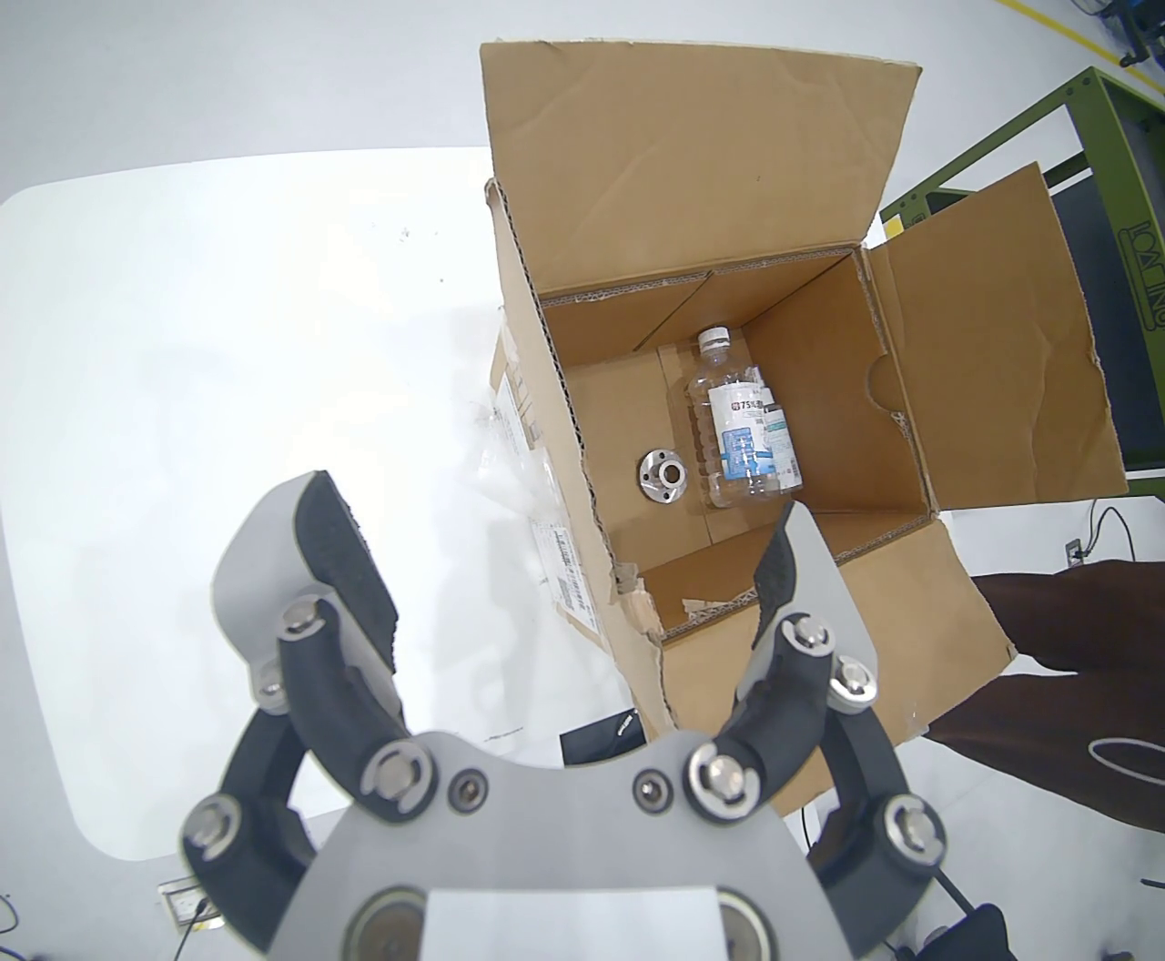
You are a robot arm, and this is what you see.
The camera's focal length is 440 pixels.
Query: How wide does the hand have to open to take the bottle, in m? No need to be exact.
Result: 0.06 m.
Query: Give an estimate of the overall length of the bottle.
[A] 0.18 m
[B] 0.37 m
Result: [A]
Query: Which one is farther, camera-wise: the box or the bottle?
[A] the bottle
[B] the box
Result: [A]
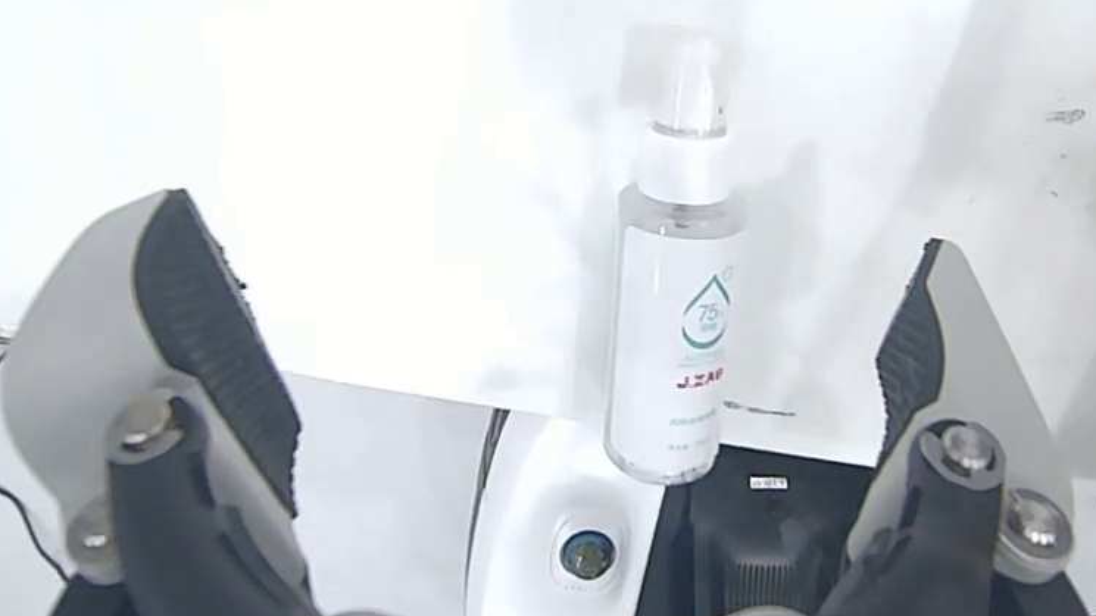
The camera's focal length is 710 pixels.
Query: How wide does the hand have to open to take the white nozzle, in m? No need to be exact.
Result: 0.02 m.
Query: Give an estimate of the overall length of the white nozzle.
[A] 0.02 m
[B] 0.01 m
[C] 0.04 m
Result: [C]
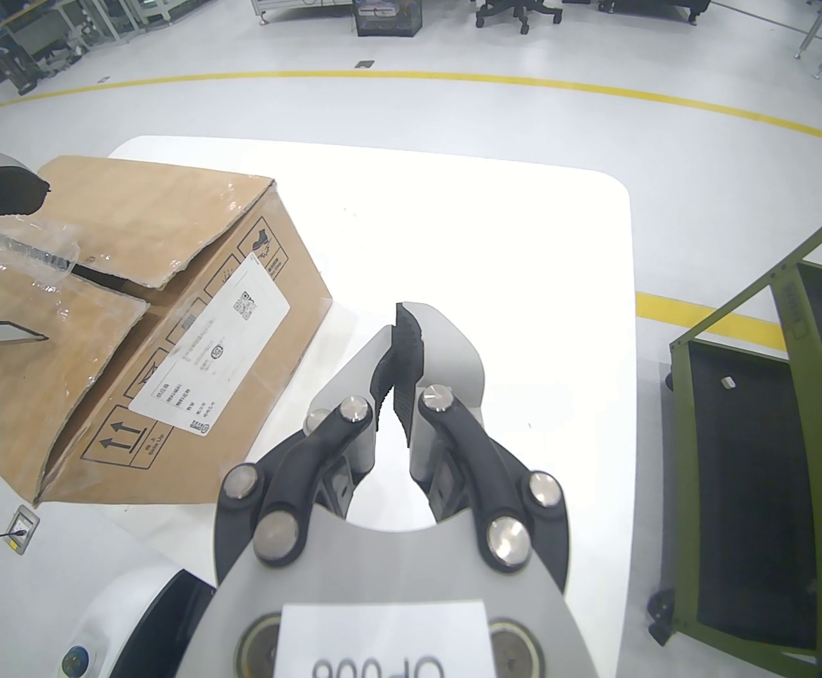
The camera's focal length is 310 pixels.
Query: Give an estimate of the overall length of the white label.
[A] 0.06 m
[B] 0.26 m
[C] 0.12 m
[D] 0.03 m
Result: [C]
